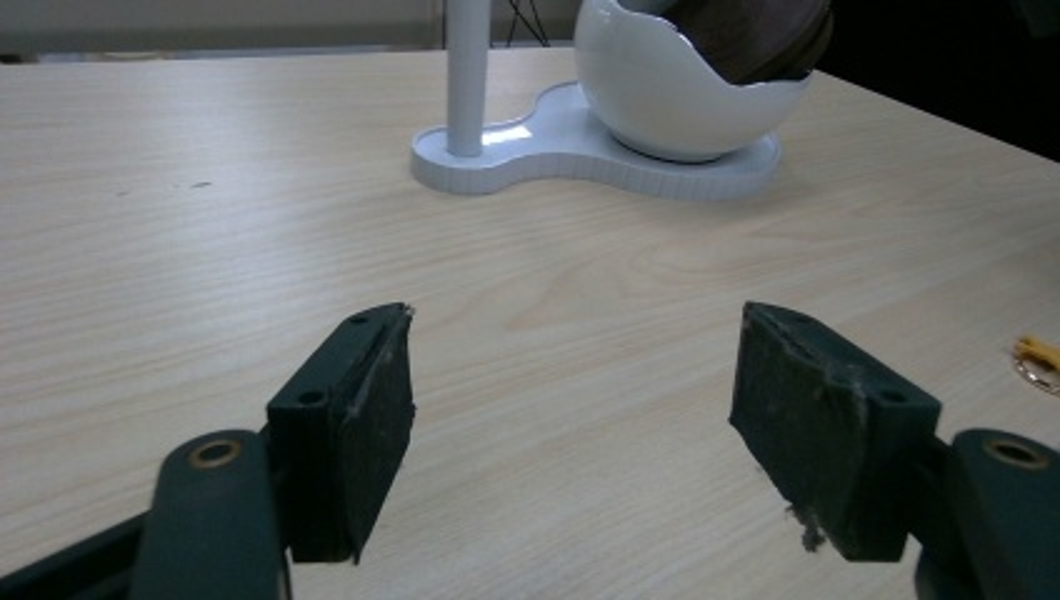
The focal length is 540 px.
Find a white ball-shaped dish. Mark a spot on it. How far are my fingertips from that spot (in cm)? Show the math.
Where the fingertips would meet: at (576, 336), depth: about 11.4 cm
White ball-shaped dish: at (671, 108), depth: about 27.9 cm
Forward = object depth - fingertip depth = 27.9 - 11.4 = 16.5 cm
Right of the fingertips: about 6.3 cm
Down from the fingertips: about -10.6 cm
Straight-line distance = sqrt(forward^2 + right^2 + down^2) = sqrt(16.5^2 + 6.3^2 + (-10.6)^2) = 20.6 cm
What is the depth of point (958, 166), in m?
0.427
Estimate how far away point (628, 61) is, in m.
0.272
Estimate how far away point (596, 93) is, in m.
0.301
